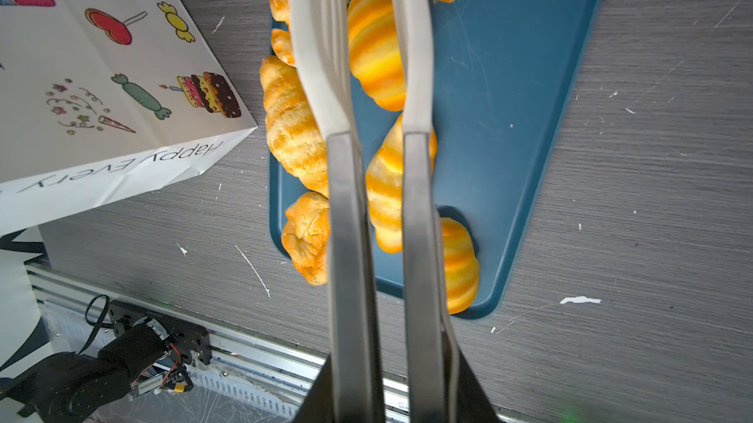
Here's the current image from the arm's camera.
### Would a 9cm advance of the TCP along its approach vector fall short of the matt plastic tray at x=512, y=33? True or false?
true

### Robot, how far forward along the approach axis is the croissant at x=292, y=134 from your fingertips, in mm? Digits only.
185

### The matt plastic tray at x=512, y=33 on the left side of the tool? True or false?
false

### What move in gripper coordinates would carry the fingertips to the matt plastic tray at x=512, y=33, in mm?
right: 96, then up: 81, then forward: 195

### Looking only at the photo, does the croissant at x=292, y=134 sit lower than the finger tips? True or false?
false

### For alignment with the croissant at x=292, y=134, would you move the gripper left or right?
left

